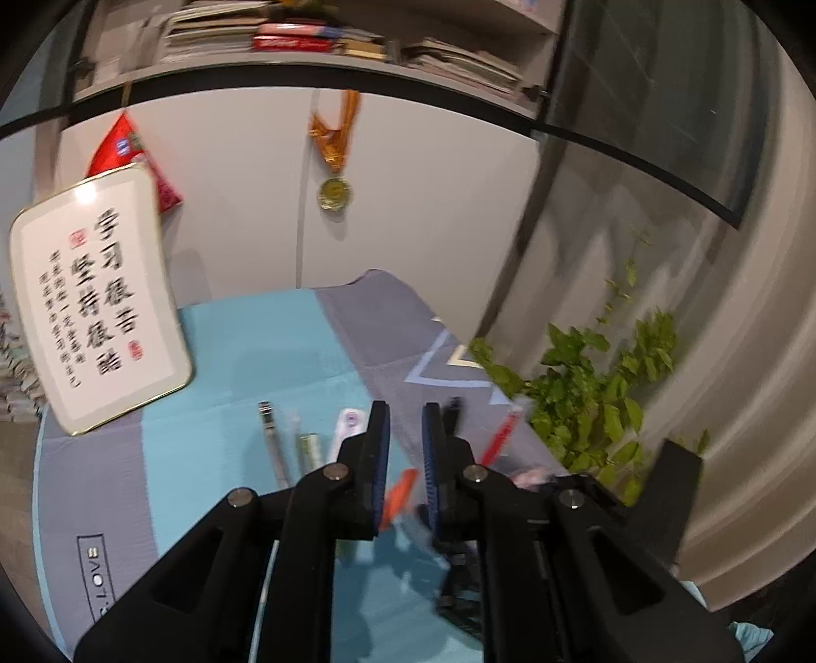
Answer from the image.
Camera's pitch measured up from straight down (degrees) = 52
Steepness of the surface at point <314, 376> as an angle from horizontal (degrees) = 0
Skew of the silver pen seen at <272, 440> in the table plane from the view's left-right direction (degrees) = 63
